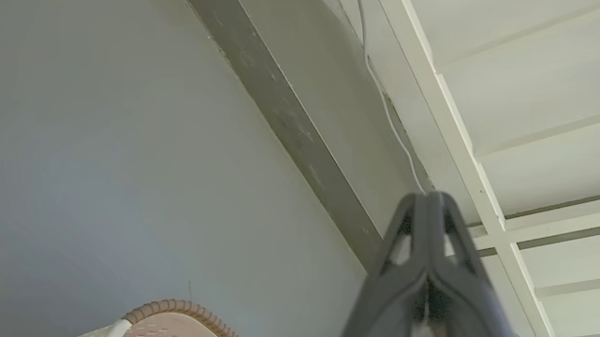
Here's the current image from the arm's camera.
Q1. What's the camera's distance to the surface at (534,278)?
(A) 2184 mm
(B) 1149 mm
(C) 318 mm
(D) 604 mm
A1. B

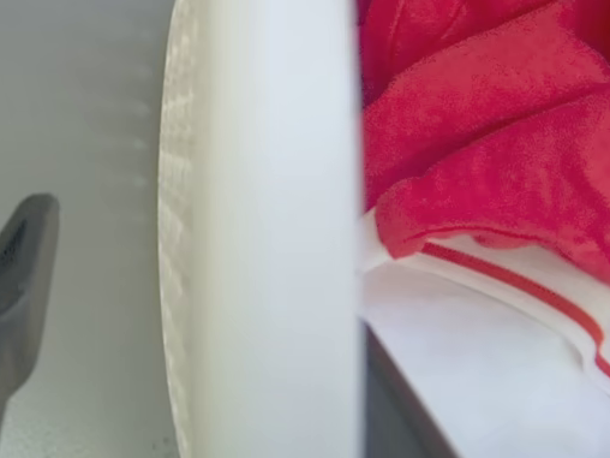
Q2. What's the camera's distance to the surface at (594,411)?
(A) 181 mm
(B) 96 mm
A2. A

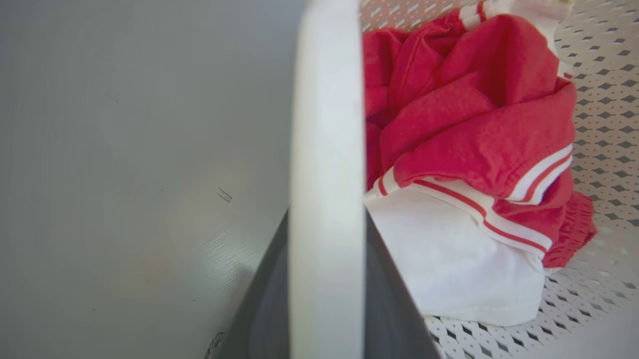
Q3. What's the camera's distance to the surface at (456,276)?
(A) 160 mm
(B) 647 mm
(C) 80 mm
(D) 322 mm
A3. A

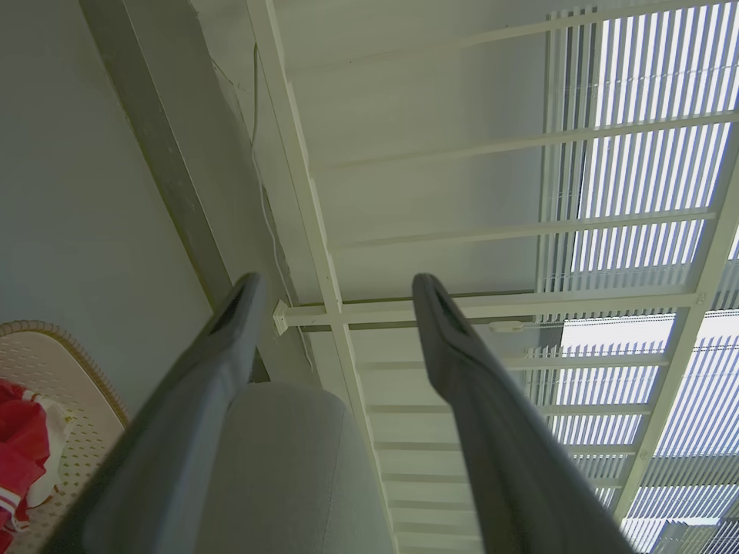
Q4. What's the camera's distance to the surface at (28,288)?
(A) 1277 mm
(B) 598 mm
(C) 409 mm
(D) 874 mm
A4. C

